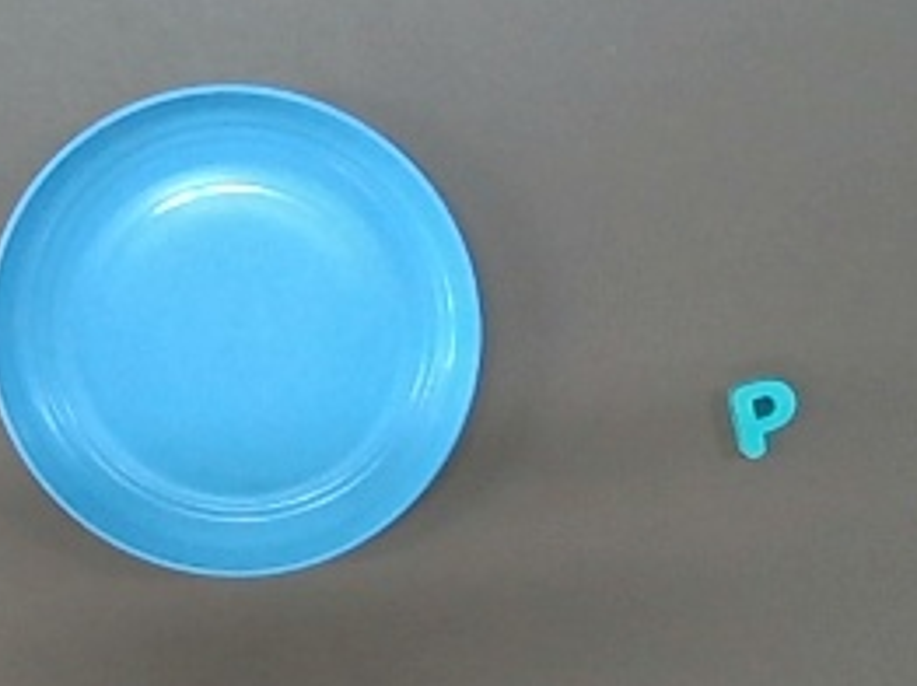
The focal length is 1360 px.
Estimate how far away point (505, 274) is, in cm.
55.9
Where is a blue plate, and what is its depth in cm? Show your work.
Location: (229, 302)
Edge pixels: (234, 89), (234, 575)
Size in pixels = 575 - 89 = 486 px
True size: about 19.6 cm
Depth = focal length * true size / size in pixels = 1360 * 19.6 / 486 = 54.8 cm
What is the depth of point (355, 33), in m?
0.543
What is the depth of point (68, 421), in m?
0.559
